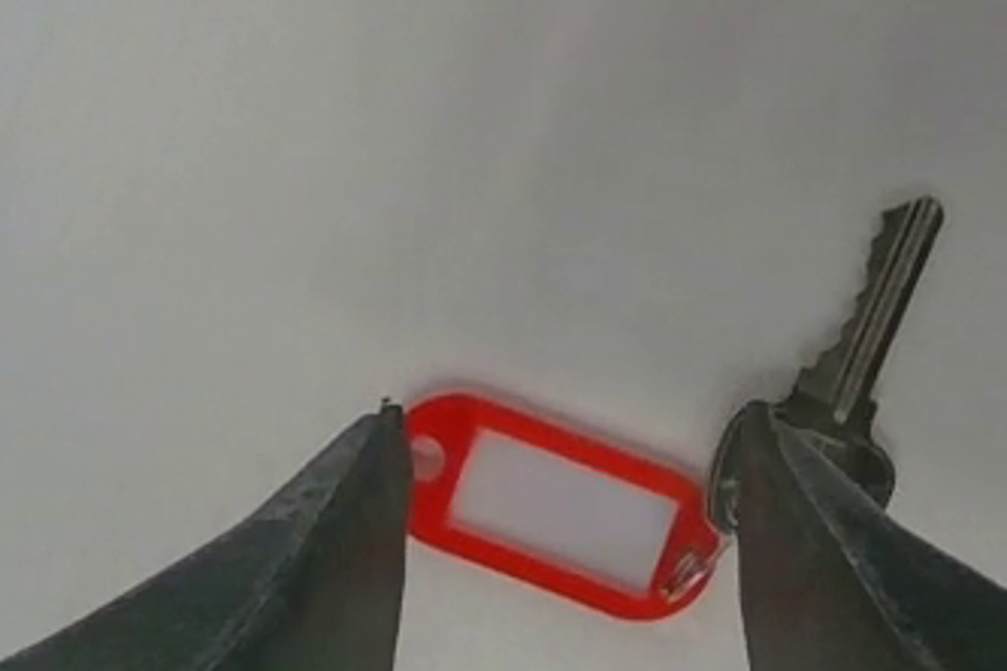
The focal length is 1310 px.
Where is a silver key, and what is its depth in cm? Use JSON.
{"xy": [872, 330], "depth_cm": 17.8}
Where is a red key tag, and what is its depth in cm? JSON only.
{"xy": [557, 506], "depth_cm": 18.5}
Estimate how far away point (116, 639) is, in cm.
8.6
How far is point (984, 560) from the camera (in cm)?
18.0
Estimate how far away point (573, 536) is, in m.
0.19
